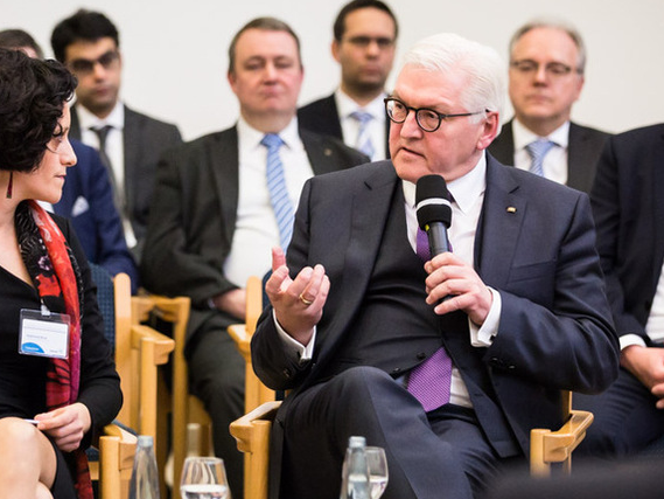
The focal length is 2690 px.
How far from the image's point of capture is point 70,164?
20.3ft

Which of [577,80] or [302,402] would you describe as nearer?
[302,402]

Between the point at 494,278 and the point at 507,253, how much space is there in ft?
0.31

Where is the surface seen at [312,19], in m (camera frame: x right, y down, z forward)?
(-0.09, -1.03, 12.03)

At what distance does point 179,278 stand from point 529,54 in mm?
1672

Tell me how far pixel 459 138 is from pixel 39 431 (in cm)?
136

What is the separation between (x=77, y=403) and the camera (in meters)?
6.01

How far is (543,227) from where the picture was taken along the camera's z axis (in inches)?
252

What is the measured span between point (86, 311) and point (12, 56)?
2.12 feet

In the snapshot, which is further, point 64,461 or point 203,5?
point 203,5

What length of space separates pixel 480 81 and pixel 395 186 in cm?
35

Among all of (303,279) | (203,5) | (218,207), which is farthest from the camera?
(203,5)

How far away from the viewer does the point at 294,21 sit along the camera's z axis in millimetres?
12007

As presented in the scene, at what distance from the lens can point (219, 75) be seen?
1211cm

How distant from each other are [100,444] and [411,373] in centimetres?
77

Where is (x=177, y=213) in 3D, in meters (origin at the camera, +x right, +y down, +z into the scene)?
(-0.53, -0.12, 9.29)

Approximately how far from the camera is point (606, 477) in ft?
6.71

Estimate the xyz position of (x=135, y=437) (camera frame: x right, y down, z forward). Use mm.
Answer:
(-436, 418, 5974)

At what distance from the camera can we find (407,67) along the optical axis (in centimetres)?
652

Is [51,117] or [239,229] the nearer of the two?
[51,117]

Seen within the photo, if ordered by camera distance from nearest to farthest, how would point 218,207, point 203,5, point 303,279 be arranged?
point 303,279 → point 218,207 → point 203,5

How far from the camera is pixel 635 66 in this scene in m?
12.7

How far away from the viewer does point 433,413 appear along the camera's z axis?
614 cm
